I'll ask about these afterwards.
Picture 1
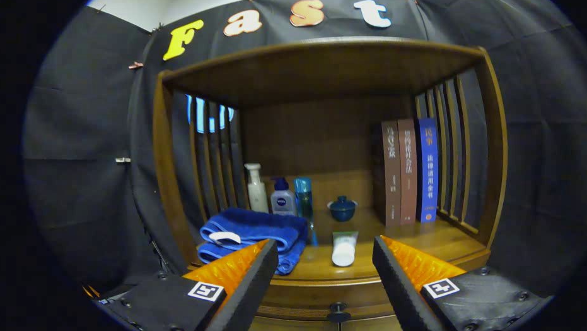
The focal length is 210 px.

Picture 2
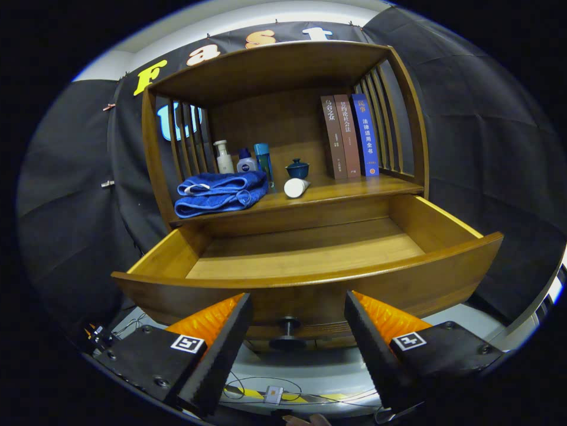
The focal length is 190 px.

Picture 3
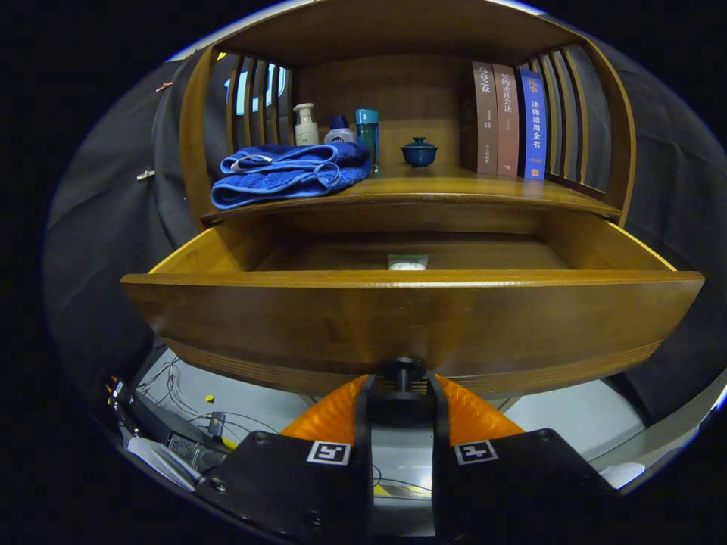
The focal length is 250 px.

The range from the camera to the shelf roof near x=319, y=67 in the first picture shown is 31.4 cm.
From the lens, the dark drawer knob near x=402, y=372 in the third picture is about 12.2 cm away.
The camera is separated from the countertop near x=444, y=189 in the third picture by 22.2 cm.
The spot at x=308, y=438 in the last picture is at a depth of 7.3 cm.
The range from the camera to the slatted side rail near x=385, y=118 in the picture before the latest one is 37.9 cm.
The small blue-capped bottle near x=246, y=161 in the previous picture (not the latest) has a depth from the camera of 54.6 cm.
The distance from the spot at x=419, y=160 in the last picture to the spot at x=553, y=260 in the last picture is 29.7 cm.
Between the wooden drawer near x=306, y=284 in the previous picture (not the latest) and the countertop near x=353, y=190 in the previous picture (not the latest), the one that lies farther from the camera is the countertop.
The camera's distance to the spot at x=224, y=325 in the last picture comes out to 14.2 cm.
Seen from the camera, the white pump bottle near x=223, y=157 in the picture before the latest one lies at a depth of 53.6 cm.
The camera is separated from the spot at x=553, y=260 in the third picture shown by 27.3 cm.
